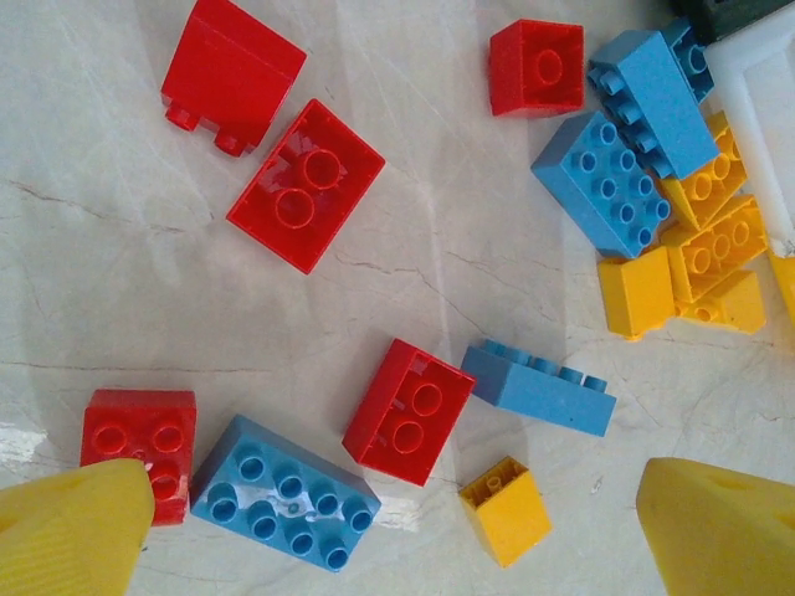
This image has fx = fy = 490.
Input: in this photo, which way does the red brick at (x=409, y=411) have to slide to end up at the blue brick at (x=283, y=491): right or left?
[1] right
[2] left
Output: [2] left
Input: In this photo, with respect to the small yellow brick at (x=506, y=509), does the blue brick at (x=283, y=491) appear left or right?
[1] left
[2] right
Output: [1] left
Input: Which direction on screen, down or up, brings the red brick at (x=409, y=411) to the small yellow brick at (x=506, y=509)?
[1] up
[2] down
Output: [2] down
